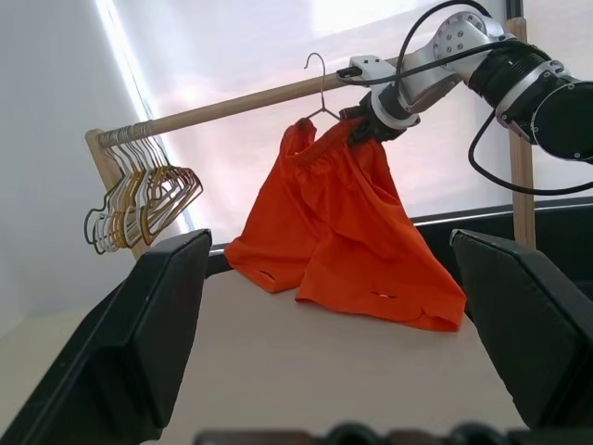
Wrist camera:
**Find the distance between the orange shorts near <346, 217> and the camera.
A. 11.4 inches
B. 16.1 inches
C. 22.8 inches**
C. 22.8 inches

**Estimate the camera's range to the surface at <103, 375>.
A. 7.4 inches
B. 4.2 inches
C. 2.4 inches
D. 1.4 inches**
C. 2.4 inches

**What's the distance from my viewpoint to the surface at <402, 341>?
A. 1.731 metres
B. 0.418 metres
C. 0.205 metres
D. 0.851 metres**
B. 0.418 metres

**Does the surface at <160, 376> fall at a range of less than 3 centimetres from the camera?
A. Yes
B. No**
B. No

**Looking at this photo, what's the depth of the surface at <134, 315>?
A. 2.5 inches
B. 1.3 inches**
A. 2.5 inches

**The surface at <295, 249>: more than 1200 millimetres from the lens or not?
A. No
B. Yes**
A. No

